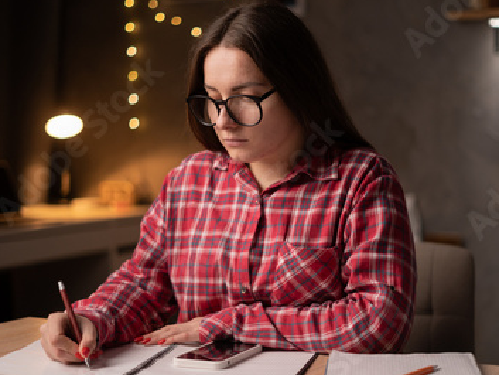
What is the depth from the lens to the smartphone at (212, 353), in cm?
123.0
